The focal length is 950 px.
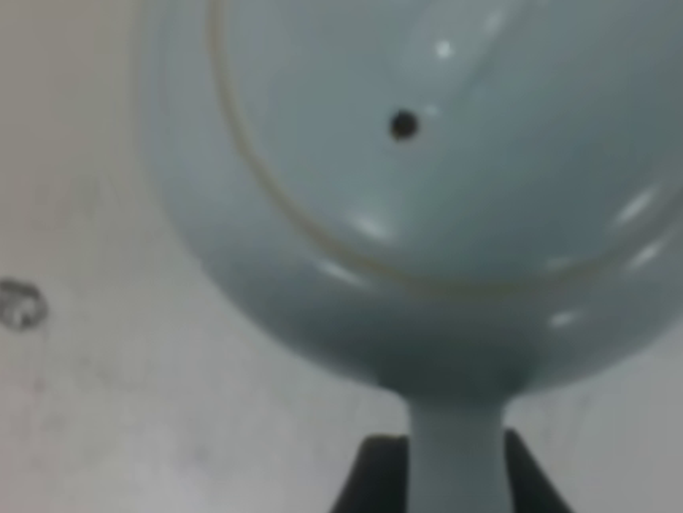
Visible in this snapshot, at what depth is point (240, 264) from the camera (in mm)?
160

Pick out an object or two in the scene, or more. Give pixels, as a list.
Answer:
- blue porcelain teapot [478,121]

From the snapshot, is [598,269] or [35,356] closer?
[598,269]

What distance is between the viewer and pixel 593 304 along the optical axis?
6.10 inches

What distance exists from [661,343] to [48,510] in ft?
0.378

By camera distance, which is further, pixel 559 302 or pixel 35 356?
pixel 35 356

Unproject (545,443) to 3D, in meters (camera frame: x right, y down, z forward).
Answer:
(0.036, 0.033, 0.167)

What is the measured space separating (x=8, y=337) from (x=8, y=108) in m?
0.041

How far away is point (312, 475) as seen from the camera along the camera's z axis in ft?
0.573

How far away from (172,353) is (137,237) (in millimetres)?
22

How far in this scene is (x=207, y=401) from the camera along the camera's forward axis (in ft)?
0.575

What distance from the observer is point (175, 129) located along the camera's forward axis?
15.9cm

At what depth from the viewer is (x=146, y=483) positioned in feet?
0.589

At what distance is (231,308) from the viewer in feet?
0.561

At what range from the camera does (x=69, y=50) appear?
167 mm

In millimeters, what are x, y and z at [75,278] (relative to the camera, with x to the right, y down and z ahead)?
(-47, 4, 174)
